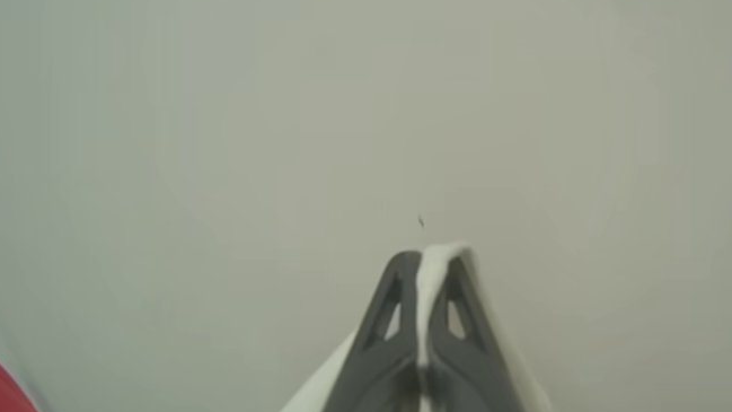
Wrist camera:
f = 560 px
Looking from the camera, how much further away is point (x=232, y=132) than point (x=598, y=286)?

About 157 mm

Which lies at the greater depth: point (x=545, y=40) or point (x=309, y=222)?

Point (x=309, y=222)

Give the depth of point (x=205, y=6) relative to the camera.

About 481 mm

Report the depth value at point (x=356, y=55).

About 416 mm

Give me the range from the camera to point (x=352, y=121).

About 439 mm

